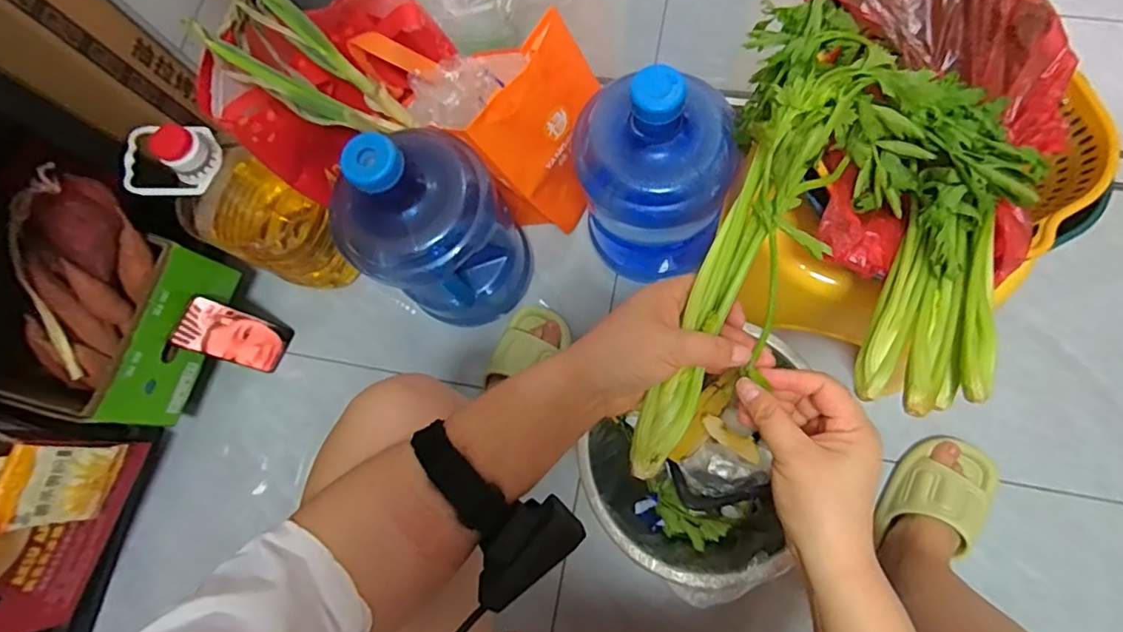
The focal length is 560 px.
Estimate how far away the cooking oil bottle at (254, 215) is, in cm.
77.5
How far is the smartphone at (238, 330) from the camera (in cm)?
83.9
